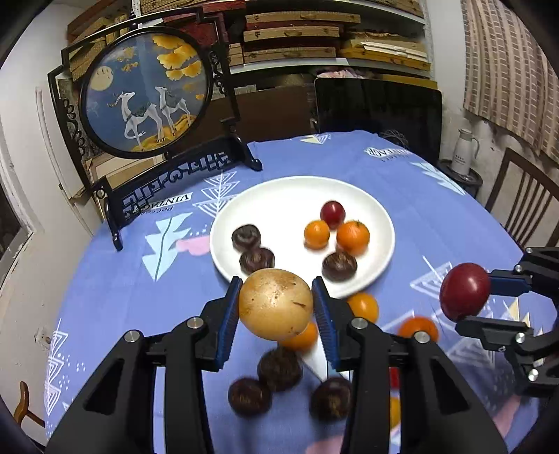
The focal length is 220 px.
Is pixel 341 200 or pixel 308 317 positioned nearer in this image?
pixel 308 317

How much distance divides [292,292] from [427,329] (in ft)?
0.50

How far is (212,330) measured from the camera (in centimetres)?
7.7

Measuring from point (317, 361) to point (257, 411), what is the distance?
0.08 m

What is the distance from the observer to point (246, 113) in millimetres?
1068

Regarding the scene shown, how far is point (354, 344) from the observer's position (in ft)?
0.23

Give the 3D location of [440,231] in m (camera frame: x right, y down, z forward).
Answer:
(0.270, 0.003, 0.279)

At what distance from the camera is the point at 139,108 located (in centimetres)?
32.6

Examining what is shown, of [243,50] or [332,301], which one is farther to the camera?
[243,50]

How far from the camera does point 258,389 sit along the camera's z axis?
14.7 centimetres

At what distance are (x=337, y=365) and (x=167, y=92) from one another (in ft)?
1.68

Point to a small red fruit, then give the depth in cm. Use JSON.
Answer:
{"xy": [332, 213], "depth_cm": 29.4}

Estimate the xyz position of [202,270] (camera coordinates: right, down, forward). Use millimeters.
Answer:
(-104, 58, 289)

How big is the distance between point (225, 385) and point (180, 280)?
0.16 meters

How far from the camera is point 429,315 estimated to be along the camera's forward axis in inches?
7.46

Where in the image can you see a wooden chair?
(524, 195)

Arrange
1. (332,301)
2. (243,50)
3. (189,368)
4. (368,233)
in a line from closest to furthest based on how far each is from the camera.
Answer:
(189,368), (332,301), (368,233), (243,50)

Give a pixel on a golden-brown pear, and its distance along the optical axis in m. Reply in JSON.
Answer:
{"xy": [275, 304], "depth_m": 0.099}

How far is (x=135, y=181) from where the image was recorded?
39.2 centimetres

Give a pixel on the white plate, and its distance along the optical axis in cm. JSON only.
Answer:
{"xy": [280, 195], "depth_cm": 38.1}

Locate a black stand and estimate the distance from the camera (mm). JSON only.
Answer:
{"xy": [147, 94], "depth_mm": 320}

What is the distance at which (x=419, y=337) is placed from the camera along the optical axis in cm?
6.2
